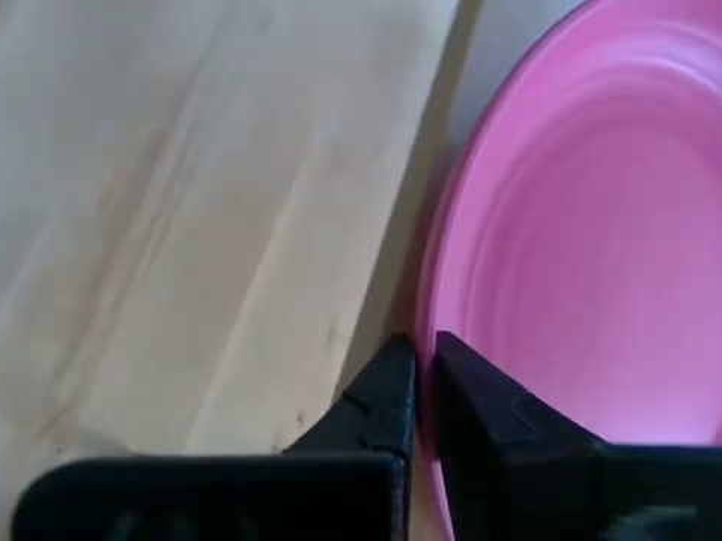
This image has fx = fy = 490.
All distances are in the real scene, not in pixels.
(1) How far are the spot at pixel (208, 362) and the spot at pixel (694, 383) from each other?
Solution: I'd say 20 cm.
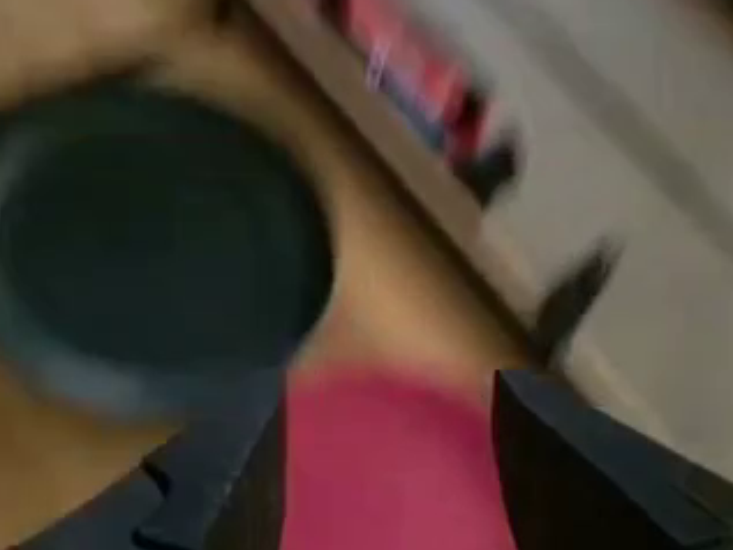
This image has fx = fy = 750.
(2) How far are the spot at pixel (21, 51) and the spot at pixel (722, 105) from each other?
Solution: I'd say 193 cm.
